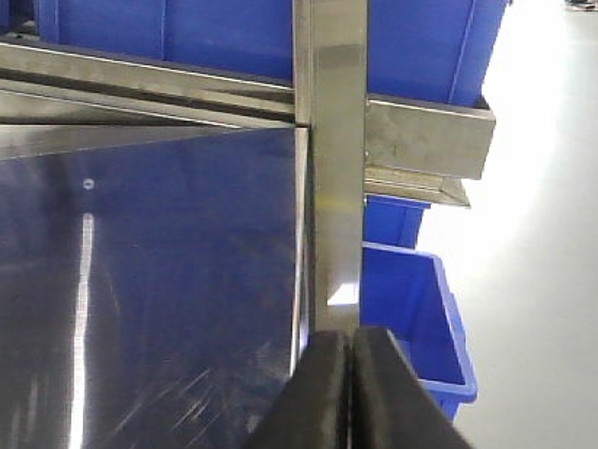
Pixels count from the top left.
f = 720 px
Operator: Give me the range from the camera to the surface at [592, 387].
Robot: ~148.1 cm
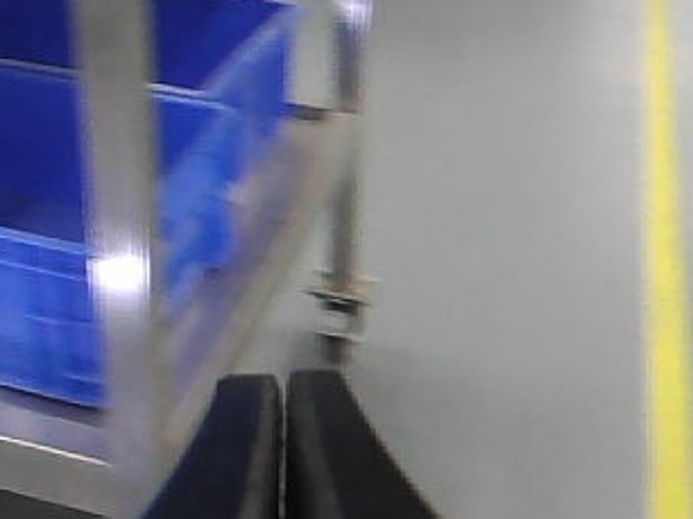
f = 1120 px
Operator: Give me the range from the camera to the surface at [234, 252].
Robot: ~120.8 cm
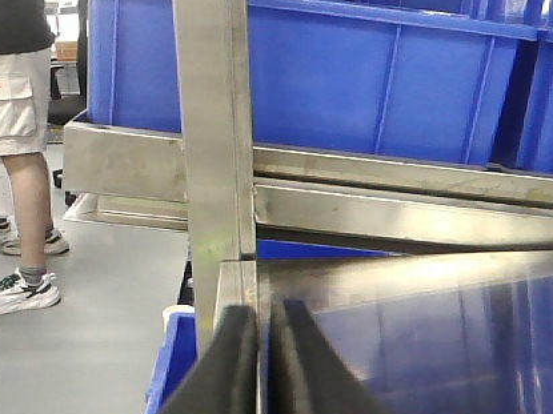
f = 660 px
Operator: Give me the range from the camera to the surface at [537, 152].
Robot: ~73.6 cm
